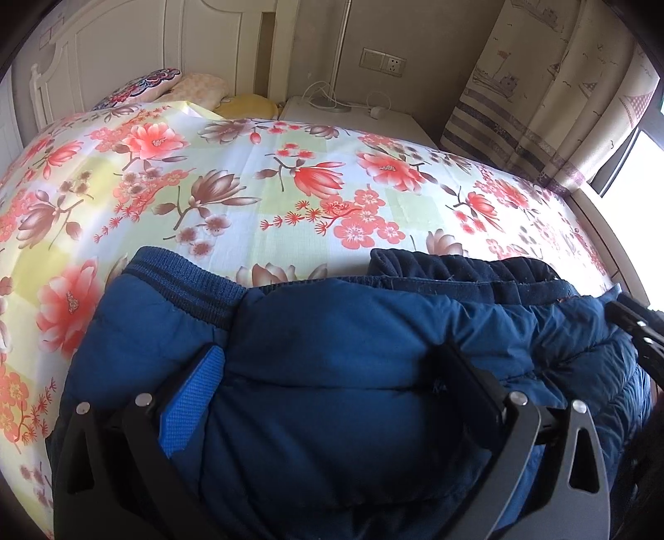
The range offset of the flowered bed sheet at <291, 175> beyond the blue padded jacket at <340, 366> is 5 in.
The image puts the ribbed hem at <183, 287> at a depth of 4 in.
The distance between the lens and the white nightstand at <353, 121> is 28 in.
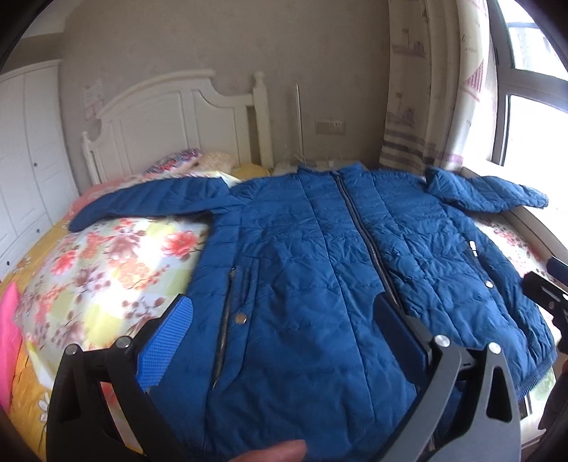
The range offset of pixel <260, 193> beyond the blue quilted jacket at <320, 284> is 9 in.
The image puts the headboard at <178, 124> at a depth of 42 in.
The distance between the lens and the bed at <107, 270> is 10 in.
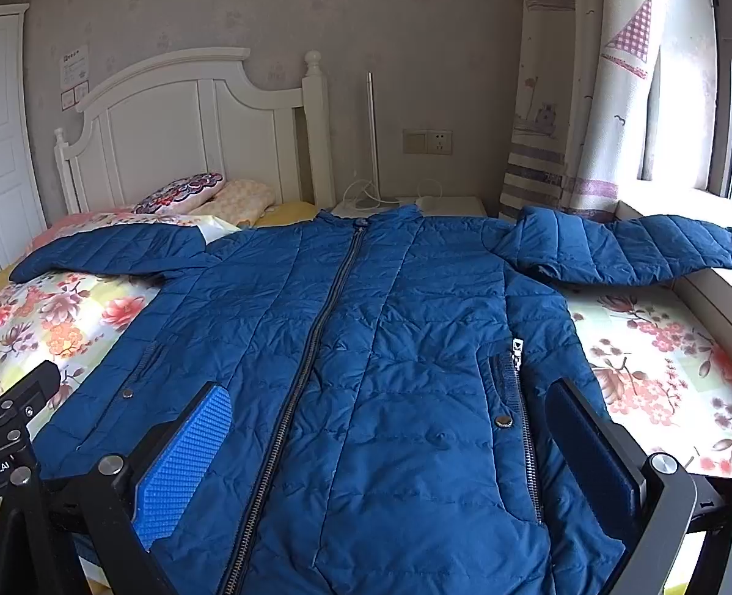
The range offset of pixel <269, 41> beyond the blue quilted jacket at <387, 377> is 30 in.
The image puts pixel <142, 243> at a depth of 22 in.
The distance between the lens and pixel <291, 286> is 18 in.
